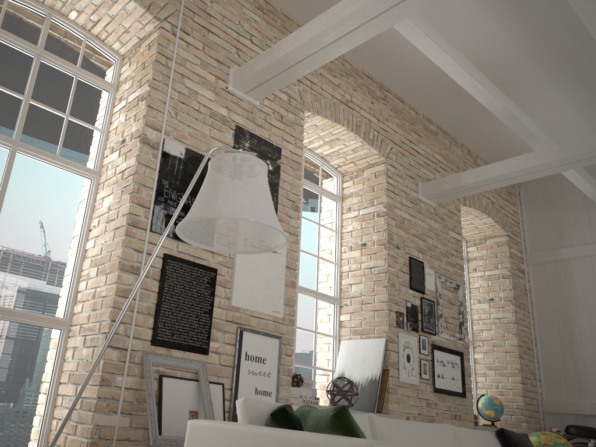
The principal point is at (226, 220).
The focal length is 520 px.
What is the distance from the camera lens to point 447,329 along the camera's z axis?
6.32 meters

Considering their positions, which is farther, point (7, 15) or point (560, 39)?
point (560, 39)

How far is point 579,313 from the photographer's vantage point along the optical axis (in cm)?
761

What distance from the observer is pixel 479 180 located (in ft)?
19.7

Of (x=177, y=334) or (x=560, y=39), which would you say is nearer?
(x=177, y=334)

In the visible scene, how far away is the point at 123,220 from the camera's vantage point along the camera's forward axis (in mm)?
3816

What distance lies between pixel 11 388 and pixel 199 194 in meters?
2.50

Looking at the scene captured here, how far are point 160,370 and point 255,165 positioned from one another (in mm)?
2130

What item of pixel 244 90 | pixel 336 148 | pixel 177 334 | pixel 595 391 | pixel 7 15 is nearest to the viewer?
pixel 177 334

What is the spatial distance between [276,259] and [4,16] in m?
3.04

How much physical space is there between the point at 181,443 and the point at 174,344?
2.25 feet

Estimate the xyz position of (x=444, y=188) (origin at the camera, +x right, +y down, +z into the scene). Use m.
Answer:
(2.65, -0.39, 6.31)

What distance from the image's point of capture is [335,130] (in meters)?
5.88

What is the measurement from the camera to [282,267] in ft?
15.2

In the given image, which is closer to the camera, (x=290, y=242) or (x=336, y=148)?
(x=290, y=242)

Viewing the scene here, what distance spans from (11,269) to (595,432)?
731 cm

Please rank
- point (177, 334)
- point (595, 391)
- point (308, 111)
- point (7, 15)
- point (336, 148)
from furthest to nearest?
point (595, 391)
point (336, 148)
point (308, 111)
point (7, 15)
point (177, 334)

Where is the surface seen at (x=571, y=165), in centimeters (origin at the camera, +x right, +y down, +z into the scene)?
(364, -58, 547)

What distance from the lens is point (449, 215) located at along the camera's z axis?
274 inches

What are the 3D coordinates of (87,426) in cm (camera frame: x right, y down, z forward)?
(-90, 132, 333)

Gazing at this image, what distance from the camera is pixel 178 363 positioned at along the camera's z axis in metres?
3.75

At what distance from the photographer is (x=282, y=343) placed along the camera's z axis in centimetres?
449

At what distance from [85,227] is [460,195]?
4589 mm
